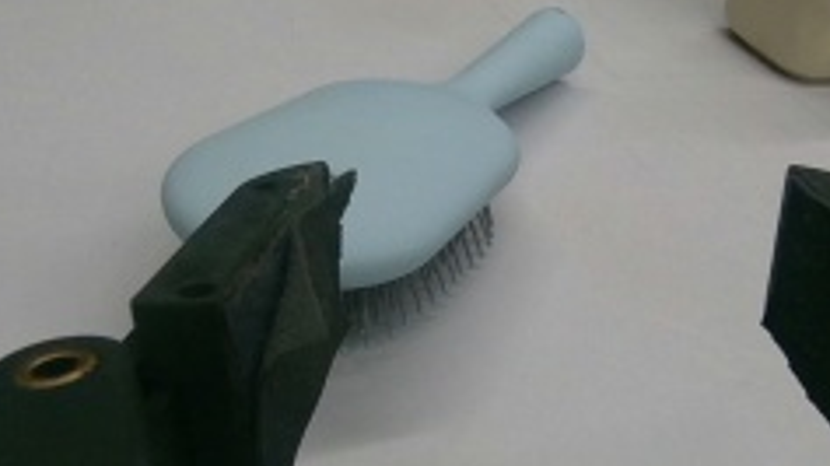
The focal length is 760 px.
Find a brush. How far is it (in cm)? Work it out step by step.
Location: (418, 138)
Opposite edges: (359, 81), (434, 296)
Apparent size = sqrt((434 - 359)**2 + (296 - 81)**2) = 228 px
Real size ~ 6.9 cm
Depth = focal length * real size / apparent size = 760 * 6.9 / 228 = 23.0 cm
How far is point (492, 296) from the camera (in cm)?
23.0
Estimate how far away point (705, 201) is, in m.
0.29
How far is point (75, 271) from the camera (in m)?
0.21
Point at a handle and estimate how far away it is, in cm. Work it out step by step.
Location: (537, 54)
Opposite edges: (501, 39), (538, 85)
Apparent size = sqrt((538 - 501)**2 + (85 - 39)**2) = 59 px
Real size ~ 2.3 cm
Depth = focal length * real size / apparent size = 760 * 2.3 / 59 = 29.6 cm
